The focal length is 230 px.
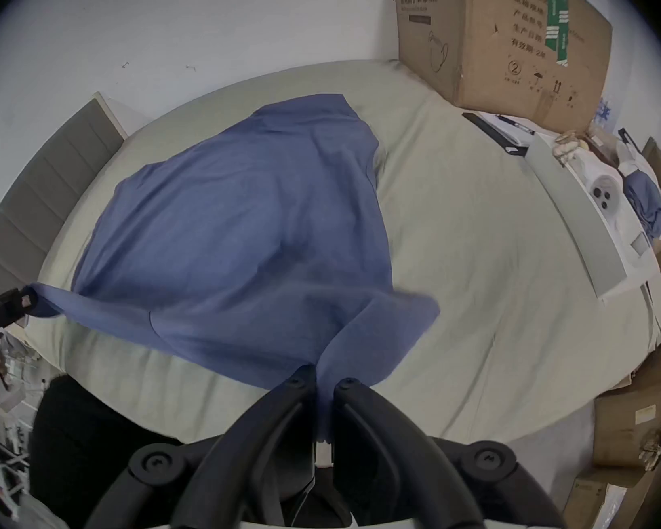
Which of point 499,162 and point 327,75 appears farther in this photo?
point 327,75

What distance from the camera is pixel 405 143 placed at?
0.325 metres

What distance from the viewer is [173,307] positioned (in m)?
0.218

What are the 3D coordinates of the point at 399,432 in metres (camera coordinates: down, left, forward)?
(0.050, -0.021, 0.055)

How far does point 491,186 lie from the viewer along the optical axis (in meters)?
0.266

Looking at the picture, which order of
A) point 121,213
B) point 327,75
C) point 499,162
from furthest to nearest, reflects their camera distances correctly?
point 327,75 → point 121,213 → point 499,162

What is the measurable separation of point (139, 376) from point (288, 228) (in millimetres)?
263

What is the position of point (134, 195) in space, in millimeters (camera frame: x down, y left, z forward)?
(-155, 423, 364)

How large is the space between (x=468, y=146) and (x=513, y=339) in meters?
0.315

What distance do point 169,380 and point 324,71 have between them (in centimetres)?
94.6

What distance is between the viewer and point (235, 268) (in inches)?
9.51

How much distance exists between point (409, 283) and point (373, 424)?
16.9 cm

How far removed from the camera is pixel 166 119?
0.716 m

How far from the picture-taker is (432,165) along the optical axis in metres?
0.294

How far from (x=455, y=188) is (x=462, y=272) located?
128 mm

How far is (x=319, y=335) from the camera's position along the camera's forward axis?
187 mm

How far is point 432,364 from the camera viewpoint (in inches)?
6.87

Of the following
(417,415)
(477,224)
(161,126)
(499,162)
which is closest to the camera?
(417,415)

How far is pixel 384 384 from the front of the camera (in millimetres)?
173

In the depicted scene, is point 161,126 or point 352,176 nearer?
point 352,176

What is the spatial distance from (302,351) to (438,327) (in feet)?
0.403

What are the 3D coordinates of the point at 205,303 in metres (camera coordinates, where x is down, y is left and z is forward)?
(0.040, 0.131, 0.215)
